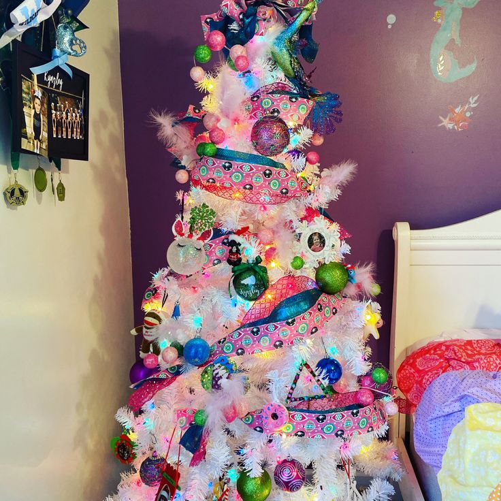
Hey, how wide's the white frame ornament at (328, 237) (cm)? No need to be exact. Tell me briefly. 12 cm wide.
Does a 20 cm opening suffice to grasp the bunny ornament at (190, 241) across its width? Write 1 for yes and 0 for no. 1
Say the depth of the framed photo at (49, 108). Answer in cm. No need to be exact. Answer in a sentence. It's about 190 cm away.
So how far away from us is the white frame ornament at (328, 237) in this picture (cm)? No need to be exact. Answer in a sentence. It's roughly 212 cm from the lens.
